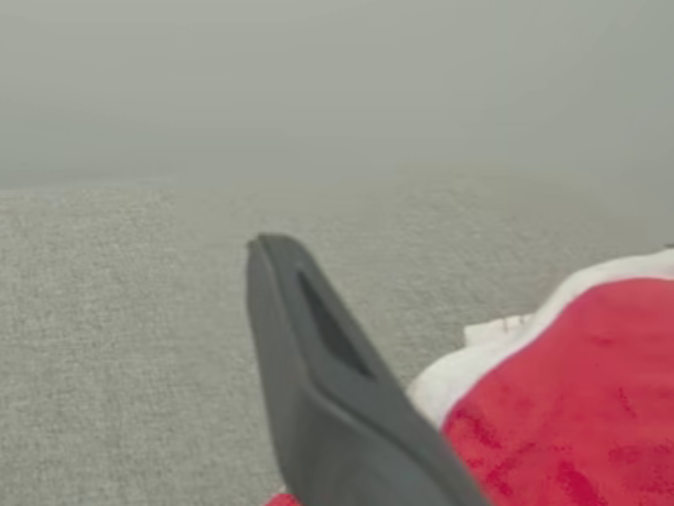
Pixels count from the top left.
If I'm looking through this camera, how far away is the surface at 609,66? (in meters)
Roughly 0.80m
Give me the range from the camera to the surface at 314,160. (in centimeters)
Roughly 76cm
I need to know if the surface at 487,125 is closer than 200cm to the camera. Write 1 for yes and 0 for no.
1
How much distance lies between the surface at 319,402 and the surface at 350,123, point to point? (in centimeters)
Roughly 68cm
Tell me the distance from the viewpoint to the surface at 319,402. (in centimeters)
Roughly 9cm
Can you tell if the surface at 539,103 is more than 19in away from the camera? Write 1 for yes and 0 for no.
1
